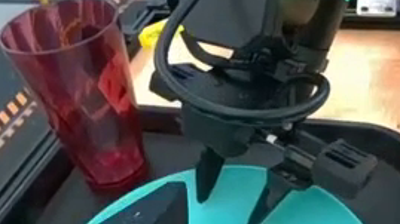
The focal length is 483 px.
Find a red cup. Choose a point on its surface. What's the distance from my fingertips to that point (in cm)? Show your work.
Where the fingertips would meet: pixel (310, 211), depth: about 11.0 cm
Red cup: pixel (79, 86), depth: about 36.6 cm
Ahead = object depth - fingertip depth = 36.6 - 11.0 = 25.6 cm
Right of the fingertips: about -15.2 cm
Down from the fingertips: about -5.1 cm
Total distance = sqrt(ahead^2 + right^2 + down^2) = sqrt(25.6^2 + (-15.2)^2 + (-5.1)^2) = 30.2 cm
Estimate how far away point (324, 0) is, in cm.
30.9
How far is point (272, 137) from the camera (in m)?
0.347
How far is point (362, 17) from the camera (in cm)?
61.1
